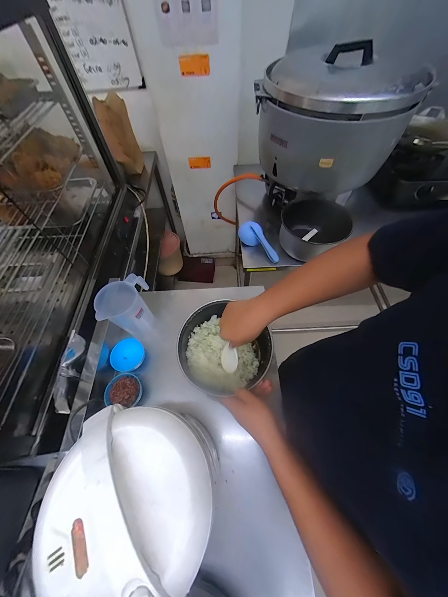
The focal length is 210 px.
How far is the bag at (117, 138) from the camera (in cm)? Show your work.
Edge pixels: (108, 91), (137, 175)
Actual span ~ 42.0 cm
Span in the image = sqrt((137 - 108)**2 + (175 - 91)**2) = 89 px
Depth = focal length * actual span / span in the image = 210 * 42.0 / 89 = 99.1 cm
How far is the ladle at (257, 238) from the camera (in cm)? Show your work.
Edge pixels: (249, 221), (274, 263)
Actual span ~ 19.0 cm
Span in the image = sqrt((274 - 249)**2 + (263 - 221)**2) = 49 px
Depth = focal length * actual span / span in the image = 210 * 19.0 / 49 = 81.4 cm
